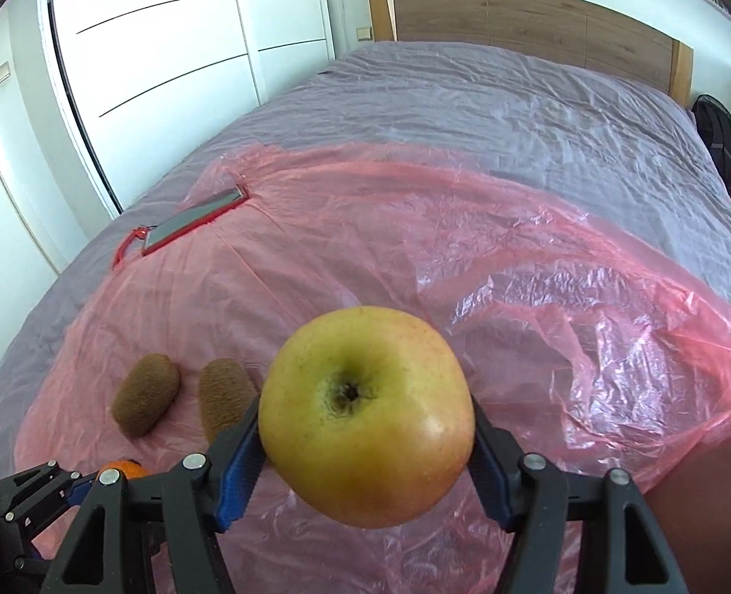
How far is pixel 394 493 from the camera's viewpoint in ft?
0.215

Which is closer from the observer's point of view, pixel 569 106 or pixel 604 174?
pixel 604 174

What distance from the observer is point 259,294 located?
23.7 cm

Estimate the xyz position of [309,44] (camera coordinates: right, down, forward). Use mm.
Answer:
(-266, -1239, 1165)

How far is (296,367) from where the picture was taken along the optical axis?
83 millimetres

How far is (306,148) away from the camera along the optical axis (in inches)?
17.00

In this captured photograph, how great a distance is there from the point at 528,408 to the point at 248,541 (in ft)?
0.555

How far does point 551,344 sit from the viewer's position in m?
0.160

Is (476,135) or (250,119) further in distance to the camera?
(250,119)

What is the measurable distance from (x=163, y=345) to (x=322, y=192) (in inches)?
8.19

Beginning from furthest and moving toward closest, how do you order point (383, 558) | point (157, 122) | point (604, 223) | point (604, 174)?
1. point (157, 122)
2. point (604, 174)
3. point (604, 223)
4. point (383, 558)

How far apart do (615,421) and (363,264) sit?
20.6 centimetres

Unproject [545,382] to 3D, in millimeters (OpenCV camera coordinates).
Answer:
(98, 45, 148)

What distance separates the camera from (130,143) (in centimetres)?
63.9

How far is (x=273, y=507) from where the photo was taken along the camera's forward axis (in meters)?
0.139

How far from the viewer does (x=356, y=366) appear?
0.080 metres

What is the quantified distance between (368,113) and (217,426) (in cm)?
58.7

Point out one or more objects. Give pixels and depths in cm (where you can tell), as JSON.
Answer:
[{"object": "grey cover", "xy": [502, 110], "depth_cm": 54.7}, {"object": "mandarin", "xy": [125, 468]}, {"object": "yellow-green apple", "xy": [368, 413], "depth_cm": 7.1}, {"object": "wooden headboard", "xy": [527, 28]}]
